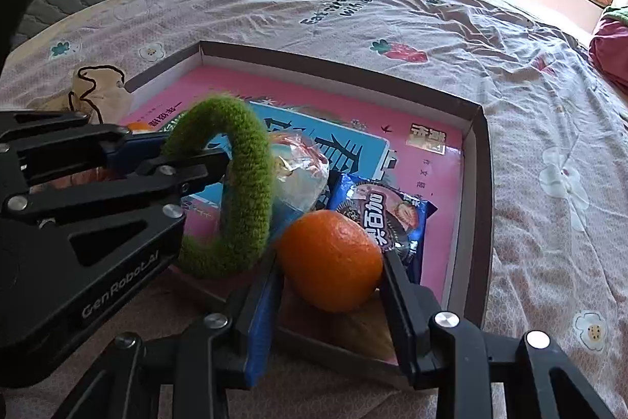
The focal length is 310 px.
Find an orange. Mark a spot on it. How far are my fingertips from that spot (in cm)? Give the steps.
Where the fingertips would meet: pixel (335, 267), depth ≈ 12.9 cm
Orange: pixel (331, 261), depth ≈ 10.2 cm
Forward = object depth - fingertip depth = 10.2 - 12.9 = -2.7 cm
Right of the fingertips ≈ -0.2 cm
Down from the fingertips ≈ -1.0 cm
Total distance = √(forward² + right² + down²) = √((-2.7)² + (-0.2)² + (-1.0)²) = 2.9 cm
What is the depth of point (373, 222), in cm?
15.3
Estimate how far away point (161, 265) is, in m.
0.085
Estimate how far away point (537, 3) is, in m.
1.917
